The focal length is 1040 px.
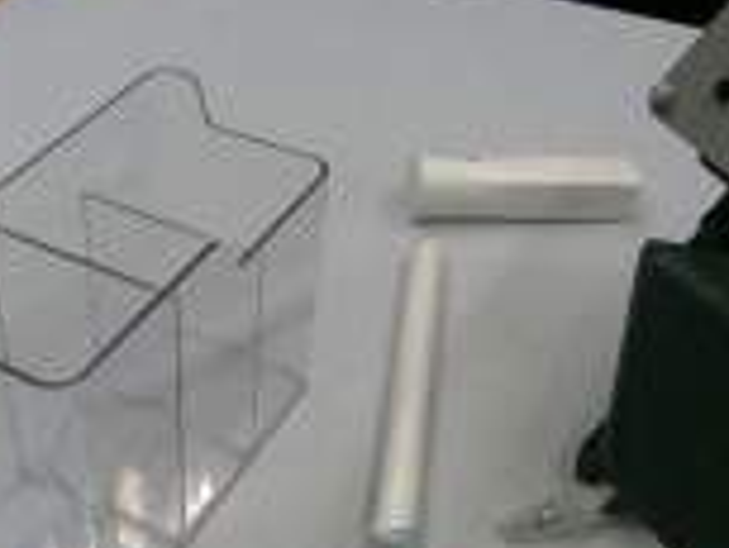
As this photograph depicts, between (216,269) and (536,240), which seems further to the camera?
(536,240)

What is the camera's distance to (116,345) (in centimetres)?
21.7

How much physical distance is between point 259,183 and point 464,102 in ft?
0.73

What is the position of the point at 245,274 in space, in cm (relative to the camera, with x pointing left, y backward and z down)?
(3.2, -26.9, 0.0)

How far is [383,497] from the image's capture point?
307 mm

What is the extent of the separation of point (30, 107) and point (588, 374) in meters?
0.29

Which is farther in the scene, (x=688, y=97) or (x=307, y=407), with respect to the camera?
(x=307, y=407)

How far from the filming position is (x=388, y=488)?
309mm

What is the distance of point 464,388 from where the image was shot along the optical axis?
36.2cm

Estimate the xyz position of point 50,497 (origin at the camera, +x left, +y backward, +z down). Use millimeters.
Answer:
(74, -232, 52)

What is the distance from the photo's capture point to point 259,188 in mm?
315

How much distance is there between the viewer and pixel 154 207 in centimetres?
32.4

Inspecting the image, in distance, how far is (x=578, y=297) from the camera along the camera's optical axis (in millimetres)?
407

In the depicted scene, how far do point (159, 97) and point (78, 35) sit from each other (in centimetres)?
26.5

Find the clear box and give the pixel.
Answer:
[126,402]

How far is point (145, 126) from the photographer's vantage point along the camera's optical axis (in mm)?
312

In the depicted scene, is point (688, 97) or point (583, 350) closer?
point (688, 97)

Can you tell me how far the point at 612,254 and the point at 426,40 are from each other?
0.19 metres
